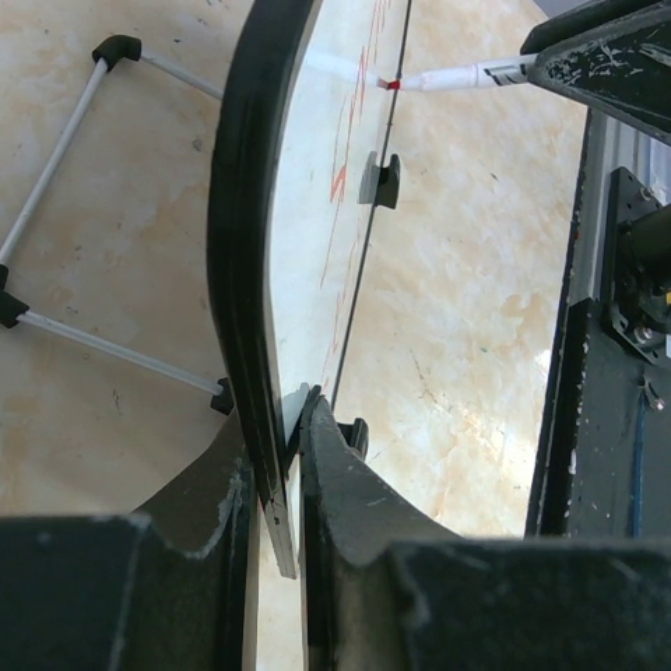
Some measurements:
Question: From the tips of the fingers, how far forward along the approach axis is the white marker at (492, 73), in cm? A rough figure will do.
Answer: 14 centimeters

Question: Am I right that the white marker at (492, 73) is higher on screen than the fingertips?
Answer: yes

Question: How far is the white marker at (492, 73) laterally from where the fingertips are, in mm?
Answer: right: 81 millimeters

